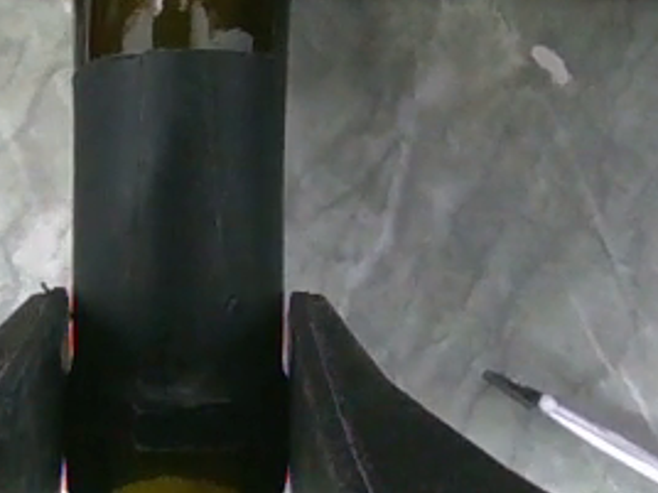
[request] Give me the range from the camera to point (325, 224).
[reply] 19.0 centimetres
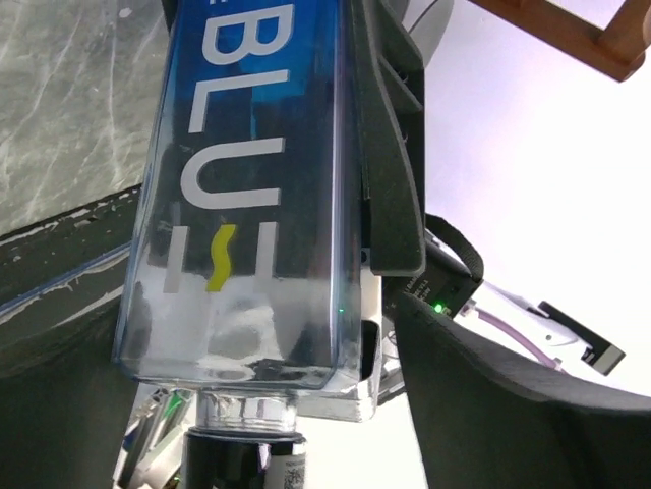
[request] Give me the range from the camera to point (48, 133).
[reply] 23.8 centimetres
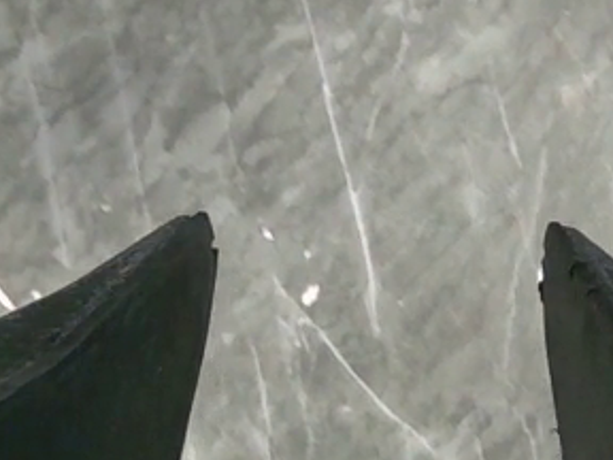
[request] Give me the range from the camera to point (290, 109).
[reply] 35.0 centimetres
